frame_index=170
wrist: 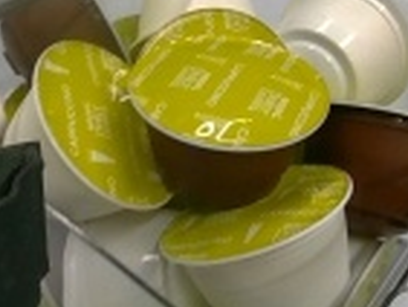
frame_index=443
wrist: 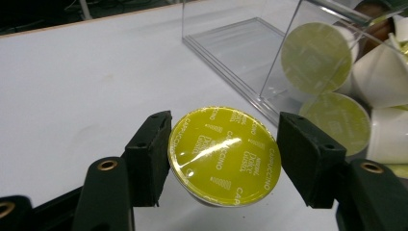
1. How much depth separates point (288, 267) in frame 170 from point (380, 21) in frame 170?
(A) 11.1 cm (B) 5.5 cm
B
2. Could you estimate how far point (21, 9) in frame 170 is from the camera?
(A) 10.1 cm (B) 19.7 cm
B
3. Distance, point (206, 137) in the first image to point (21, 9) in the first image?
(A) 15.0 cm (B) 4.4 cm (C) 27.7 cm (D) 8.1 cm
D
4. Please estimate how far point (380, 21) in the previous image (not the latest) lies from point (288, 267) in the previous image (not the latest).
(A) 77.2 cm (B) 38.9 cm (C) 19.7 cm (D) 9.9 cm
D
